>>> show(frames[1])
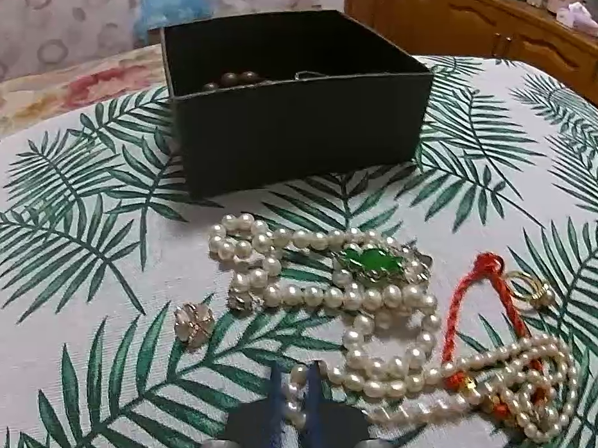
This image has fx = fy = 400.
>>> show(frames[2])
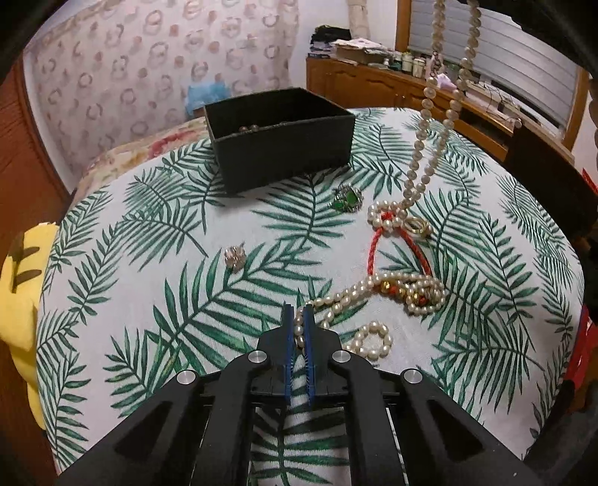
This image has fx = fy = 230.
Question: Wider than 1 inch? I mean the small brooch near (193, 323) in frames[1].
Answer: Nope

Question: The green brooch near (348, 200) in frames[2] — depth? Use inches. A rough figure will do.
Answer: That's 7 inches.

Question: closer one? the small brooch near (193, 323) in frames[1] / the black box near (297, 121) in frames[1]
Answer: The small brooch is nearer the lens.

